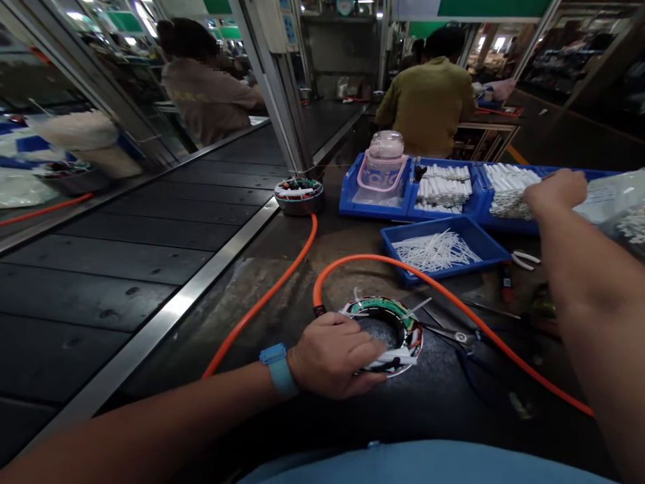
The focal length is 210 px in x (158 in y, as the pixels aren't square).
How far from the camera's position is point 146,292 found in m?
0.456

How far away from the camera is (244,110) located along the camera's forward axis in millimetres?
1282

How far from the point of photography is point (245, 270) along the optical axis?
450 millimetres

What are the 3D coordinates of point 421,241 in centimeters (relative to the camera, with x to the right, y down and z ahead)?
(20.9, -0.1, 41.0)

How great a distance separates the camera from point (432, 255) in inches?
15.11

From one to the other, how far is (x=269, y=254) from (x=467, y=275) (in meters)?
0.403

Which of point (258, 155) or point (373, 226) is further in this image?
point (258, 155)

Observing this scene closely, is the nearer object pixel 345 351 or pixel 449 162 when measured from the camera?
pixel 345 351

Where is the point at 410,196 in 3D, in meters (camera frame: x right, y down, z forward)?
(0.194, -0.135, 0.434)

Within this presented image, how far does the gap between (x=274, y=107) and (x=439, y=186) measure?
1.320 feet

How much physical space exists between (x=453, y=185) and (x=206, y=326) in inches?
23.68

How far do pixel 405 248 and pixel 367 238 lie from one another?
0.093 metres

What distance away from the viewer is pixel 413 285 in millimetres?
359

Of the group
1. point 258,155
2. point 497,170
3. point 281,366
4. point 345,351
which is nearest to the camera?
point 345,351

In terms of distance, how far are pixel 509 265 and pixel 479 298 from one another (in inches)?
4.56

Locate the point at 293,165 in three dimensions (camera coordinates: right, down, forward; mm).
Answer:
(-68, -254, 554)

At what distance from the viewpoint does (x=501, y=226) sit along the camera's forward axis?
39.2 cm

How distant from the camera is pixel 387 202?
50.1 cm

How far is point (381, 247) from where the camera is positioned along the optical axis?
43.0cm

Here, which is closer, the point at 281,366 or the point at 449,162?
the point at 281,366

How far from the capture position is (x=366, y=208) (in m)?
0.475

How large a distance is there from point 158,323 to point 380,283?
0.369 metres

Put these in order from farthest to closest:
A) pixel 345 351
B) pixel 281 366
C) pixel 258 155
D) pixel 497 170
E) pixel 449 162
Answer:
pixel 258 155 > pixel 449 162 > pixel 497 170 > pixel 281 366 > pixel 345 351
